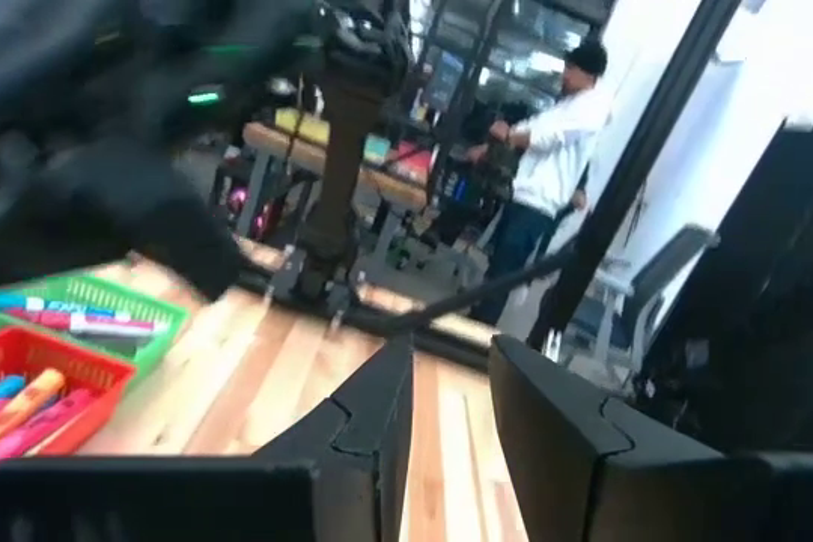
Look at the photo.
What's the sideways correction so the jaws line up with the orange marker at (44, 386), in inches?
Answer:
For the orange marker at (44, 386): 12.2 inches to the left.
Current distance from fingertips to the pink-capped marker at (24, 437), in inches?
Answer:
15.1 inches, roughly.
How much approach distance remains between the fingertips and the orange marker at (44, 386), in inches?
Answer:
9.5 inches in the pointing direction.
